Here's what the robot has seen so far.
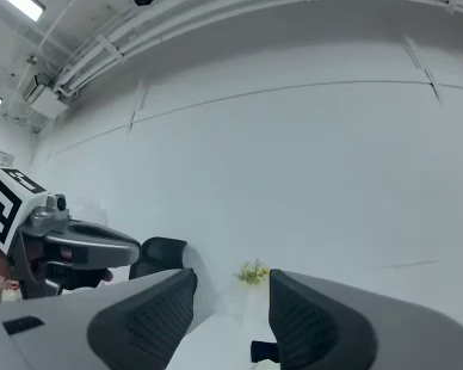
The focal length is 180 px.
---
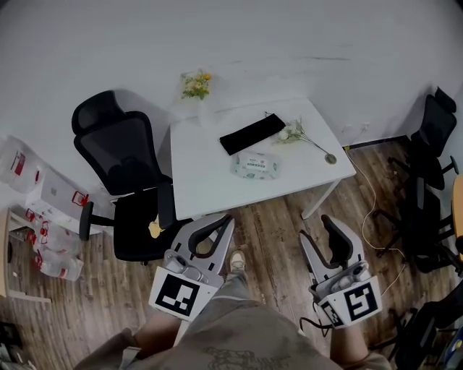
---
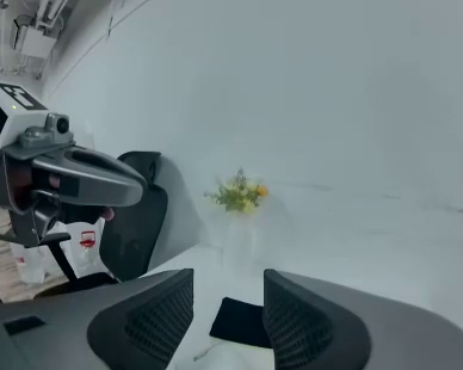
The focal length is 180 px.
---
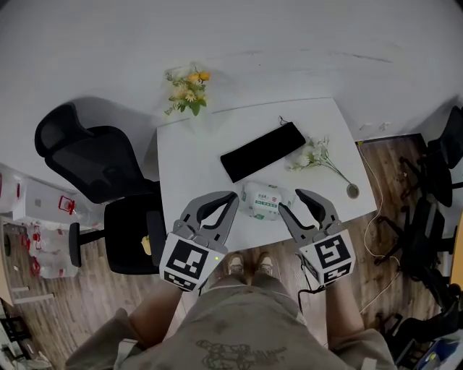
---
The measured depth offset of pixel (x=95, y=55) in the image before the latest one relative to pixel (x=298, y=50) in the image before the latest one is 0.61 m.
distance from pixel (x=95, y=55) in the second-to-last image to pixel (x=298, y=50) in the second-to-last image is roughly 1.59 m
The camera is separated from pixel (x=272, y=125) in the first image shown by 1.01 m.
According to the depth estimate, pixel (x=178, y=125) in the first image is 1.27 m from the camera.
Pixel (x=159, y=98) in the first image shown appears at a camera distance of 1.45 m.
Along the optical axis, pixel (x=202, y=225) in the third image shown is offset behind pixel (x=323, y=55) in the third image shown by 0.30 m.
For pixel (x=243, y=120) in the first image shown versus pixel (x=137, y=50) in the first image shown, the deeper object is pixel (x=137, y=50) in the first image shown.
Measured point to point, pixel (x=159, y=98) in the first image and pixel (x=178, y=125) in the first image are 0.45 m apart.
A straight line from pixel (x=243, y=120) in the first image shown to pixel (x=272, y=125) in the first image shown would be 0.19 m long.
